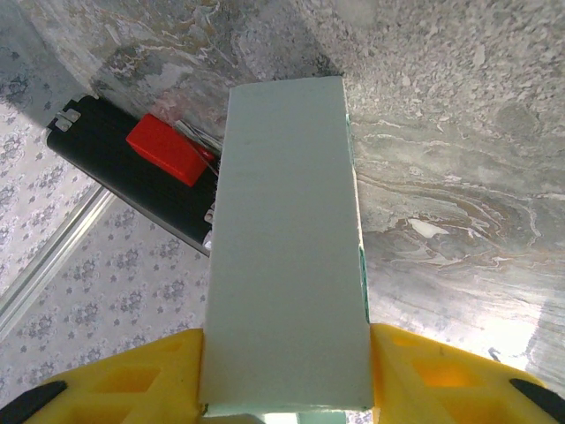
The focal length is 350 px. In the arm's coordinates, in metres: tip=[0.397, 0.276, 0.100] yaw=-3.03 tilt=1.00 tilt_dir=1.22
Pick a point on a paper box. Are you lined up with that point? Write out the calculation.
Paper box: pixel (287, 247)
Spot straight below the gripper: (430, 116)
Offset right in the image: about -0.014 m
Offset up in the image: about 0.009 m (measured parallel to the ground, though from here the point appears below the landing spot)
Image right, in the arm's axes = (cos(yaw), sin(yaw)) = (cos(-3.03), sin(-3.03)) = (-0.994, -0.111)
Image up, in the arm's axes = (-sin(yaw), cos(yaw)) = (0.111, -0.994)
Move = offset right * image right + offset up * image up = -0.014 * (-0.994, -0.111) + 0.009 * (0.111, -0.994) = (0.015, -0.007) m
Target = tip + move = (0.397, 0.276) + (0.015, -0.007) = (0.412, 0.269) m
Length of the move = sqrt(0.015^2 + (-0.007)^2) = 0.017 m
Lined up (within 0.02 m)? 0.017 < 0.02, so yes
